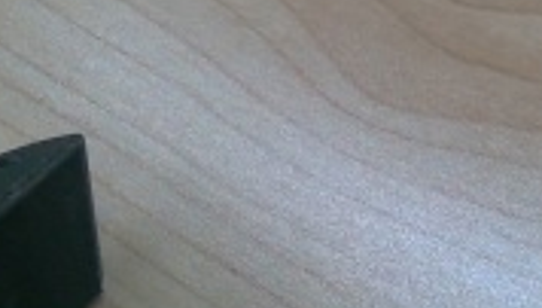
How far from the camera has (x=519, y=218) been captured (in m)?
0.097

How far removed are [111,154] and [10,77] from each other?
2.4cm

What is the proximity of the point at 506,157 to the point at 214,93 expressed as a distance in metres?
0.049

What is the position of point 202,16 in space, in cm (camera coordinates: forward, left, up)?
(11.9, 1.2, 2.4)

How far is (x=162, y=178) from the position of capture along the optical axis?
107 millimetres

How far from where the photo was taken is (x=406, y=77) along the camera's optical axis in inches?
4.30

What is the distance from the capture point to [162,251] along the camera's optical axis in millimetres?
102

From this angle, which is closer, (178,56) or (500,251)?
(500,251)

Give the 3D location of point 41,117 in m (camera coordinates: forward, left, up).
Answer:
(0.114, 0.037, 0.006)

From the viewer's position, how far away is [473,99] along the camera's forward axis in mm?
106

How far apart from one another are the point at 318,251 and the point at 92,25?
0.190 feet

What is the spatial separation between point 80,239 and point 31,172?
0.011m

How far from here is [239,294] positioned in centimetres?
9.8

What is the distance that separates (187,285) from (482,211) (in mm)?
45

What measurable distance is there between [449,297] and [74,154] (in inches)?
2.14

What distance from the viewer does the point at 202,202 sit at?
10.5 centimetres

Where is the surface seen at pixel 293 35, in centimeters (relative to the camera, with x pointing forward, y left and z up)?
(11.5, -0.4, 2.1)

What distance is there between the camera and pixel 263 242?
0.101 meters

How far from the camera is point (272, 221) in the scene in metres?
0.102
